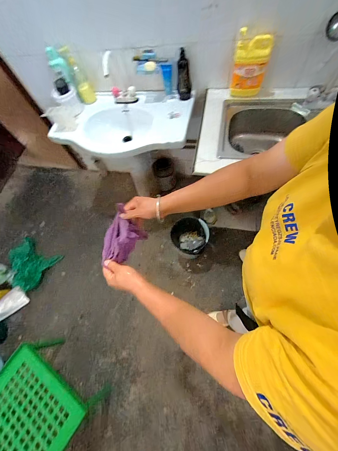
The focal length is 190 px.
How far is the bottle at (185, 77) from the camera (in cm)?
94.9
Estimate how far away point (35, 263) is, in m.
1.45
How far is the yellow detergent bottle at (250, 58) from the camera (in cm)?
84.8
